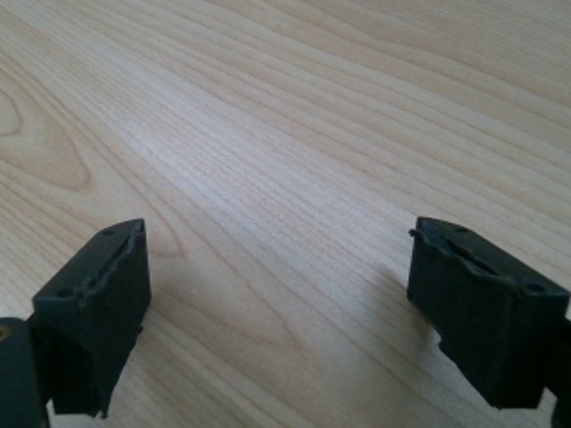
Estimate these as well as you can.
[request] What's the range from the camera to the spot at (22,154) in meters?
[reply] The spot at (22,154) sits about 0.121 meters away.
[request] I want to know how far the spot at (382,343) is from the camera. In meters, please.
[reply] That's 0.103 meters.
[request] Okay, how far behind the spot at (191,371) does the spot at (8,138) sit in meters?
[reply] 0.030 meters, approximately.
